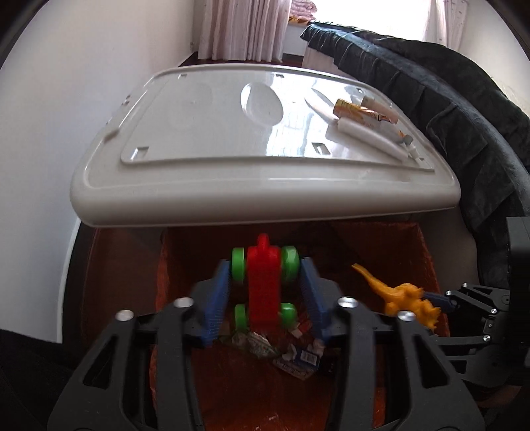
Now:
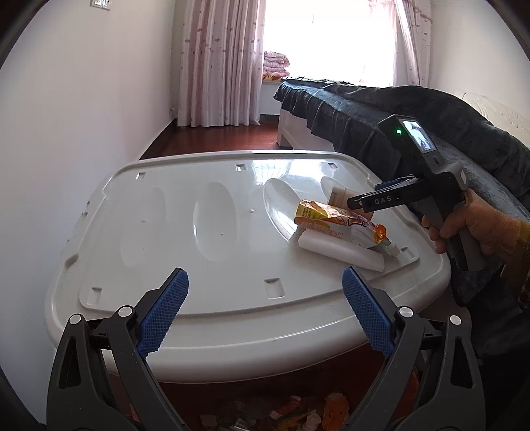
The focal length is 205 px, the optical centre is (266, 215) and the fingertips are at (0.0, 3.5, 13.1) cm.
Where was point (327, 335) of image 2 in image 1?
[368, 188]
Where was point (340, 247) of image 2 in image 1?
[373, 133]
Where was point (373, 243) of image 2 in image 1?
[398, 137]
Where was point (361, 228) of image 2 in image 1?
[389, 125]
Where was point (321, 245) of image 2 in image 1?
[357, 129]
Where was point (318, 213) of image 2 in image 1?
[354, 106]
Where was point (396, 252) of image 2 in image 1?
[415, 155]
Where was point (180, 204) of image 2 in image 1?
[227, 92]
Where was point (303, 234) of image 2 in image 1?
[341, 119]
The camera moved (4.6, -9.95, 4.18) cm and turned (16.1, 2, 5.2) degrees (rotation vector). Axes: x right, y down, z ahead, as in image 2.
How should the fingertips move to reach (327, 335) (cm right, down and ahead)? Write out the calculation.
In image 1: (368, 188)
Lens distortion: too large to triangulate
Estimated depth ≈ 17.0 cm
Right of the camera ≈ 6.0 cm
Down from the camera ≈ 11.8 cm
From the fingertips = (right, down, depth) - fingertips = (6.0, 11.8, 17.0) - (0.0, 3.5, 13.1) = (6.0, 8.3, 3.9) cm
Would the fingertips close on that exact spot? no
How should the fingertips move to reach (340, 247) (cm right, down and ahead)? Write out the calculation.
In image 1: (373, 133)
Lens distortion: too large to triangulate
Estimated depth ≈ 25.0 cm
Right of the camera ≈ 9.6 cm
Down from the camera ≈ 4.1 cm
From the fingertips = (right, down, depth) - fingertips = (9.6, 4.1, 25.0) - (0.0, 3.5, 13.1) = (9.6, 0.6, 11.9) cm
Would the fingertips close on that exact spot? no
